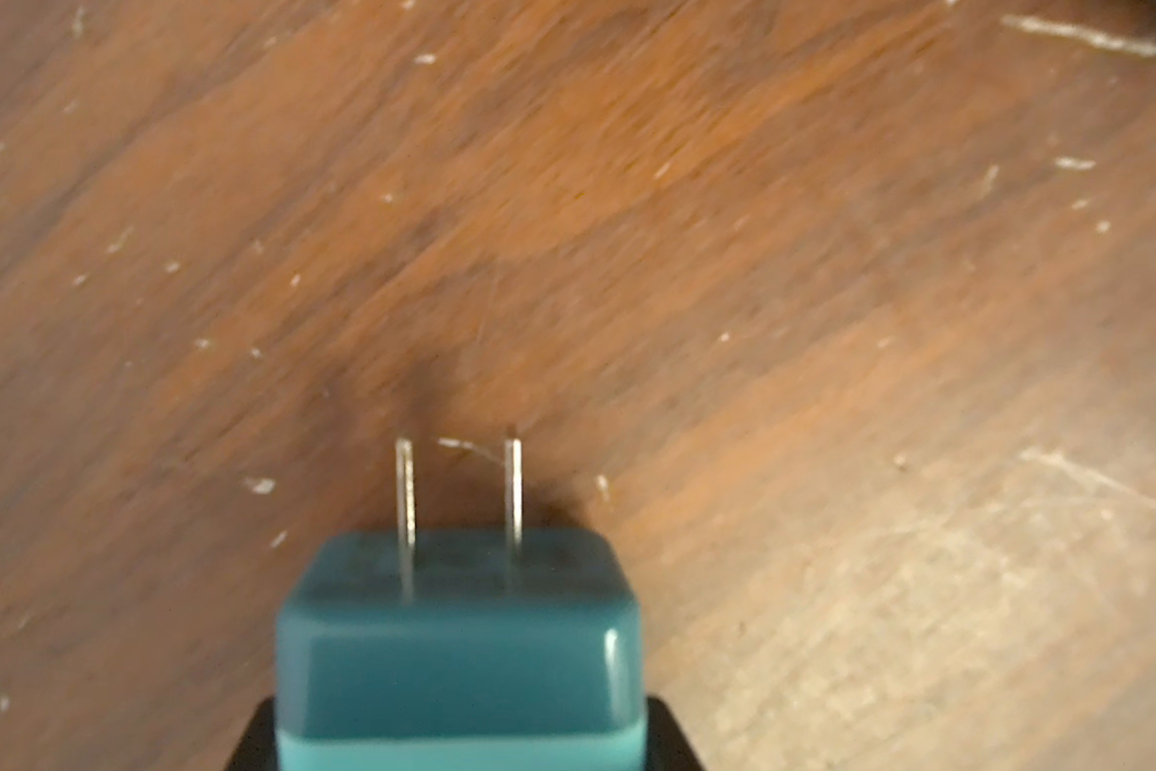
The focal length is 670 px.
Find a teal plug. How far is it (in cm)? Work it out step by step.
Pixel: (462, 684)
Edges: (277, 658), (641, 658)
Apparent span = 641 - 277 = 364 px
Actual span: about 3.7 cm
Depth = focal length * actual span / apparent span = 670 * 3.7 / 364 = 6.8 cm
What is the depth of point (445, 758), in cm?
6.7
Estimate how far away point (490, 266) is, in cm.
8.9
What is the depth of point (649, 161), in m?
0.088
